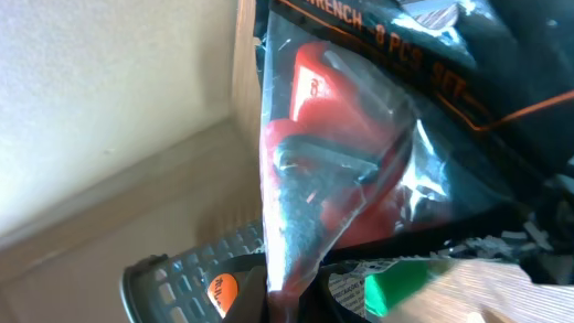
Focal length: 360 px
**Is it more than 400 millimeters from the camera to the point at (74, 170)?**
Yes.

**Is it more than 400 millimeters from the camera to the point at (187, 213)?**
Yes.

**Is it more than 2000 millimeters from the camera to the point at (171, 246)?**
No.

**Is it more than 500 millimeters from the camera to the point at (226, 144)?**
Yes.

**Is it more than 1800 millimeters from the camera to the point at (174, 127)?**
No.

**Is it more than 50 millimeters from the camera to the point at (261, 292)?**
Yes.

